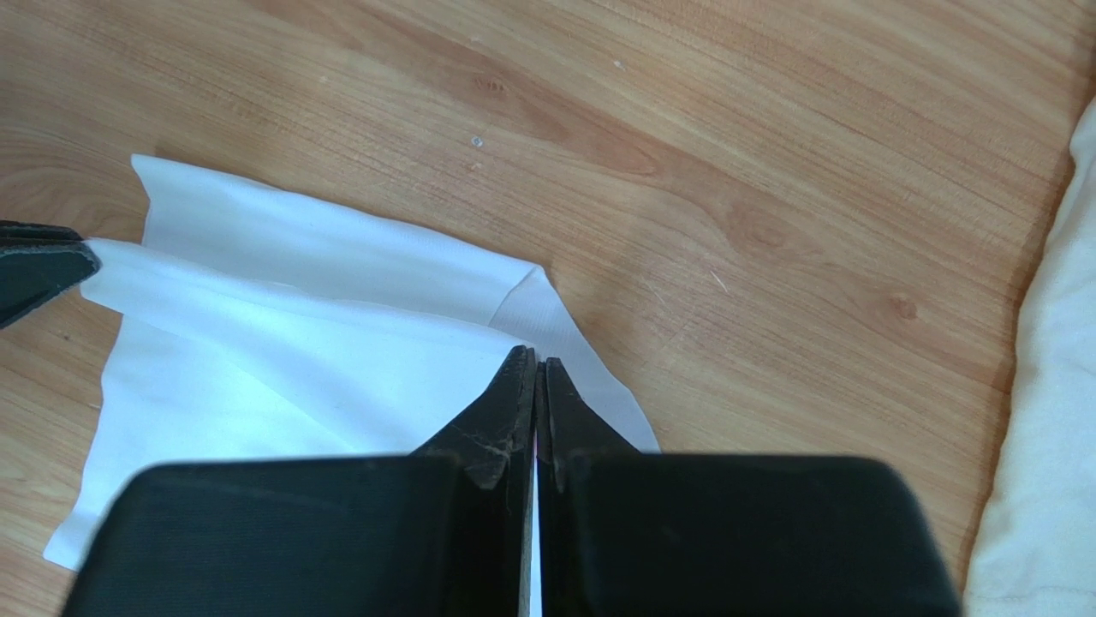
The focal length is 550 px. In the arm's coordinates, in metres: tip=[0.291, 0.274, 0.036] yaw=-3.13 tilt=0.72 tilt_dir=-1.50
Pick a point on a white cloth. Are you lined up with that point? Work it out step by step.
White cloth: at (1033, 562)
Going straight down, the gripper lands at: (543, 351)
Gap right in the picture ≈ 0.150 m
Gap up in the picture ≈ -0.065 m
Picture right, in the arm's axes = (cos(yaw), sin(yaw)) = (cos(-3.13), sin(-3.13)) = (-1.000, -0.012)
Picture up, in the arm's axes = (-sin(yaw), cos(yaw)) = (0.012, -1.000)
Move = gap right * picture right + gap up * picture up = 0.150 * (-1.000, -0.012) + (-0.065) * (0.012, -1.000) = (-0.151, 0.063) m
New position = tip + move = (0.291, 0.274) + (-0.151, 0.063) = (0.140, 0.337) m
Distance to move = sqrt((-0.151)^2 + 0.063^2) = 0.164 m
Lined up (within 0.02 m)? 0.164 >= 0.02, so no
